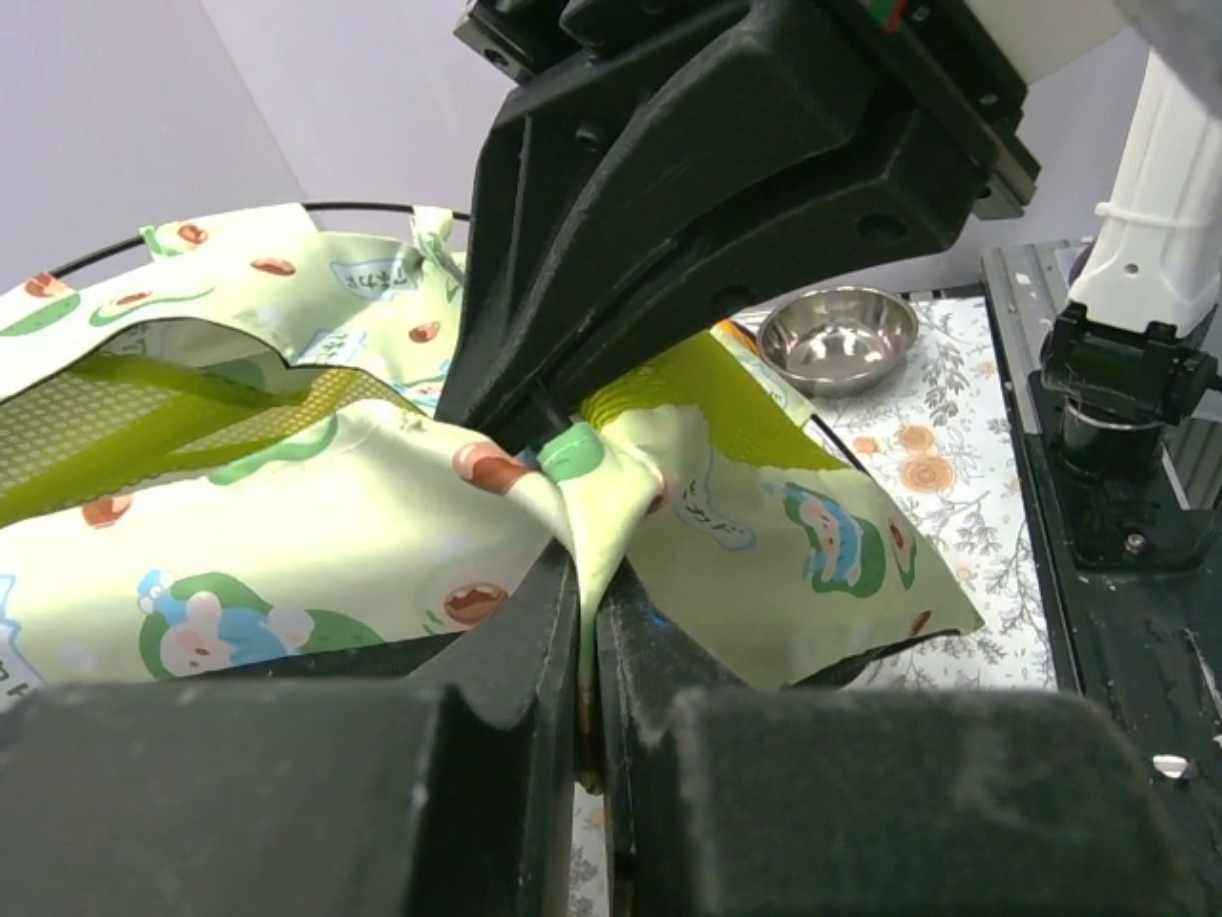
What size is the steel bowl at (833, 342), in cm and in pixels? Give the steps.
Physical span ~ 13.7 cm
Edges: (758, 341), (913, 341)
Span in the image = 913 - 758 = 155 px
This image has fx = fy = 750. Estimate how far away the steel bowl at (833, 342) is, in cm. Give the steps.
Distance from the camera = focal length * physical span / span in the image = 750 * 13.7 / 155 = 66.3 cm
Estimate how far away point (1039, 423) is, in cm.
58.2
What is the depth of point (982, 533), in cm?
53.4
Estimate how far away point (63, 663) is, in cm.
19.0
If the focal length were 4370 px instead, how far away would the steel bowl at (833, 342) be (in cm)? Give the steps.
Distance from the camera = focal length * physical span / span in the image = 4370 * 13.7 / 155 = 386.3 cm
